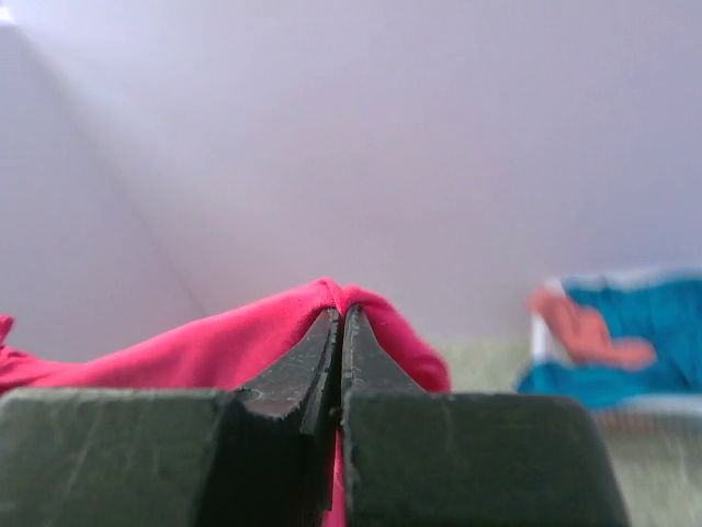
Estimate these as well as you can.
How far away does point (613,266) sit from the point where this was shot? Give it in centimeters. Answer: Roughly 69.9cm.
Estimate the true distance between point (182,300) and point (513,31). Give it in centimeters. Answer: Roughly 93.8cm.
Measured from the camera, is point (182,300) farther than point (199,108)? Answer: Yes.
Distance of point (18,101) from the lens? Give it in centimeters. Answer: Roughly 81.0cm.
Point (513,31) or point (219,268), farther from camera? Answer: Point (219,268).
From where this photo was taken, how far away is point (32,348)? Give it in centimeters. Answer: Roughly 78.8cm.
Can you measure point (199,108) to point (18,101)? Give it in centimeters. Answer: Roughly 36.0cm.
